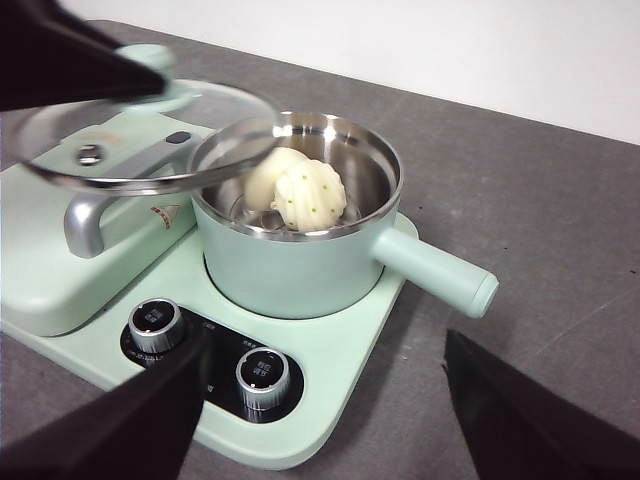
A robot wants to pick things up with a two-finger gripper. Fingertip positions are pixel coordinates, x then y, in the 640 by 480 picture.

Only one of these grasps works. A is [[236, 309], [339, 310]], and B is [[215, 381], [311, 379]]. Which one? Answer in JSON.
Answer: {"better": "B", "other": "misses"}

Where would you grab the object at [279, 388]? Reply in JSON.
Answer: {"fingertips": [[219, 388], [306, 377]]}

